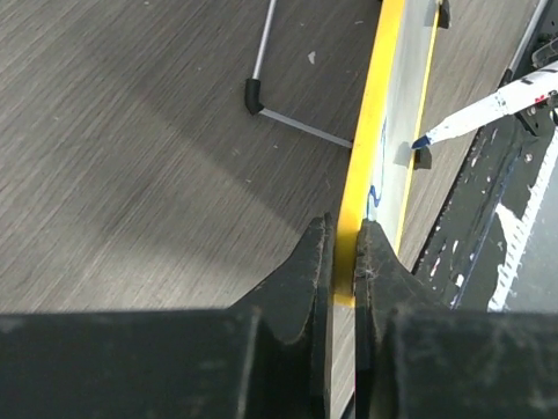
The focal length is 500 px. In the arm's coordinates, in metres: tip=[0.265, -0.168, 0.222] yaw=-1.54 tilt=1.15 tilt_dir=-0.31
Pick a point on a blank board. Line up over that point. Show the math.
Blank board: at (375, 138)
Going straight down, the gripper lands at: (146, 242)
Offset right in the picture ~ -0.003 m
Offset up in the picture ~ 0.024 m
Picture right, in the arm's axes = (cos(yaw), sin(yaw)) = (cos(-1.54), sin(-1.54)) = (0.031, -1.000)
Picture up, in the arm's axes = (-sin(yaw), cos(yaw)) = (1.000, 0.031)
Move = offset right * picture right + offset up * picture up = -0.003 * (0.031, -1.000) + 0.024 * (1.000, 0.031) = (0.024, 0.004) m
Goal = tip + move = (0.265, -0.168) + (0.024, 0.004) = (0.289, -0.164) m
Length of the move = sqrt(0.024**2 + 0.004**2) = 0.024 m
Already lined up (within 0.02 m)? 0.024 >= 0.02, so no
